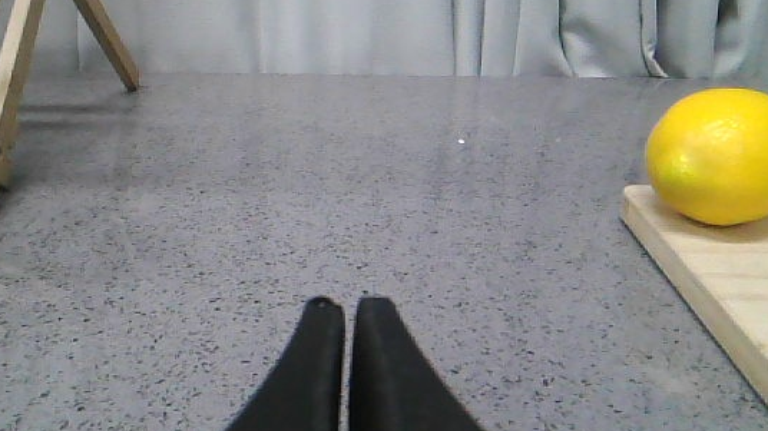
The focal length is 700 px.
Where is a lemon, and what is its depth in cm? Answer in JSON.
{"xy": [727, 151], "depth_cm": 31.7}
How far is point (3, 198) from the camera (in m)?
0.421
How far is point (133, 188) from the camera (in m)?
0.435
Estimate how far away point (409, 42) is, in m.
0.703
